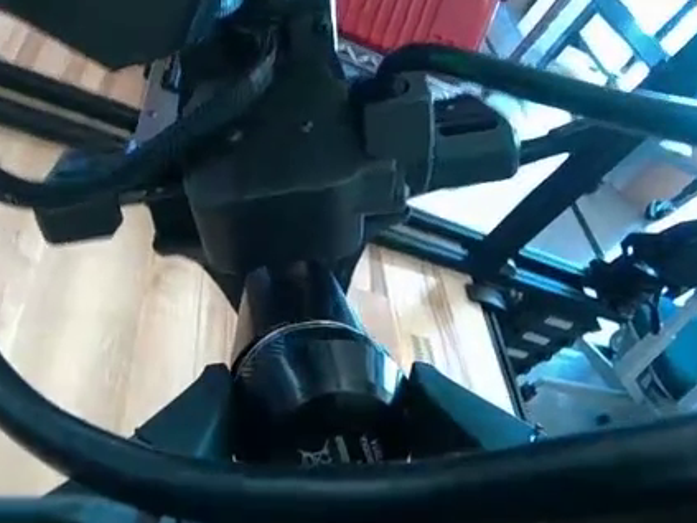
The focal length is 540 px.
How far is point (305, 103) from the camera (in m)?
0.16
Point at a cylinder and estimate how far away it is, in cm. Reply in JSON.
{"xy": [320, 378], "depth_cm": 9.3}
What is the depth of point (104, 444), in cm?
6.1
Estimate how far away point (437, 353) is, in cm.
57.8
